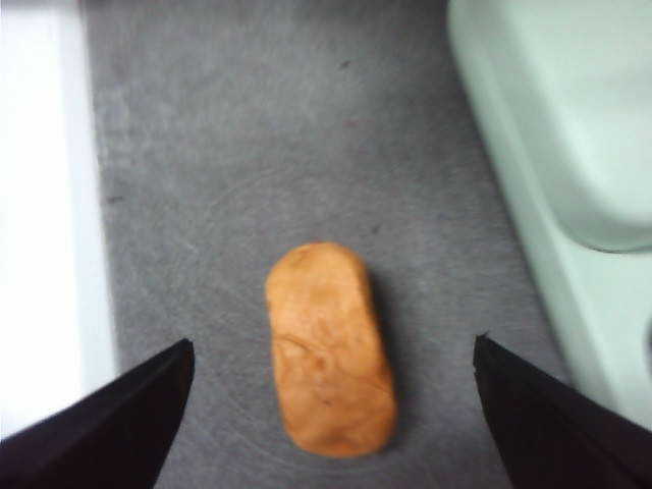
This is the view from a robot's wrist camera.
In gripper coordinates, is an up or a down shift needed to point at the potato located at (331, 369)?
The gripper should go down.
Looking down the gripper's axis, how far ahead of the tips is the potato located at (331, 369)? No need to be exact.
Around 2 in to go.
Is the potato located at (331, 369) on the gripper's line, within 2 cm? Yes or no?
no
